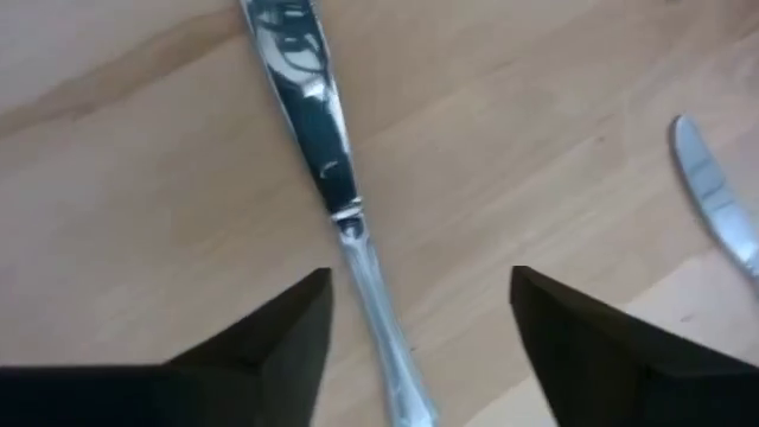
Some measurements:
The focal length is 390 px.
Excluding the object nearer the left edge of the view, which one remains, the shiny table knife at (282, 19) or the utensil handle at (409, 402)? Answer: The utensil handle
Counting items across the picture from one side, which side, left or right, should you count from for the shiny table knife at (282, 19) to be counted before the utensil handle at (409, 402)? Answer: Left
